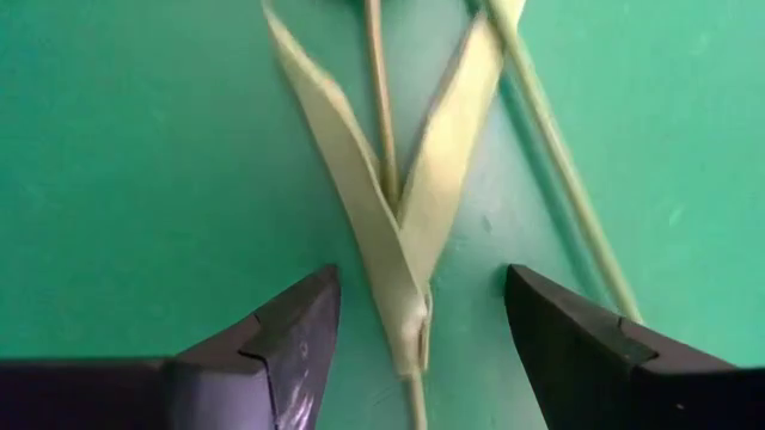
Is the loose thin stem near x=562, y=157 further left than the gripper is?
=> no
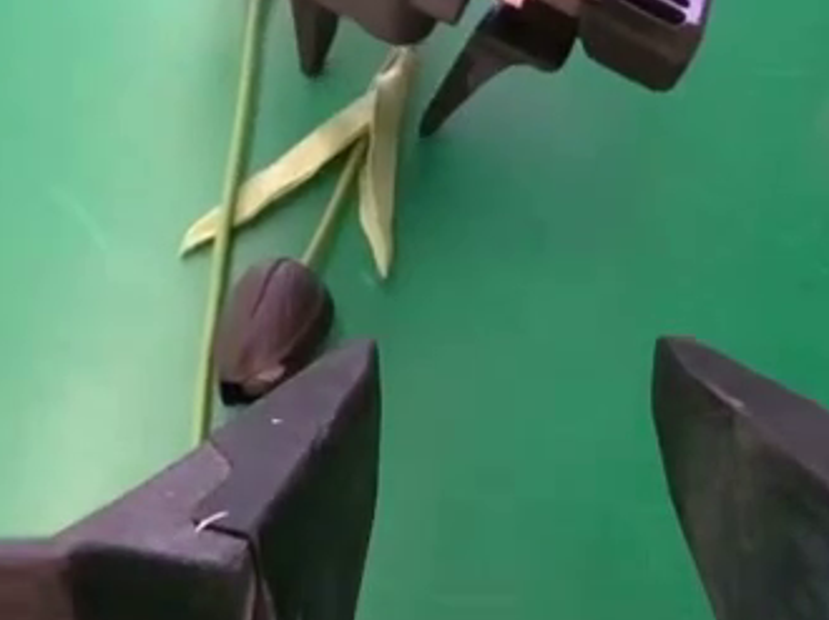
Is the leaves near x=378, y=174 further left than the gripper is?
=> yes
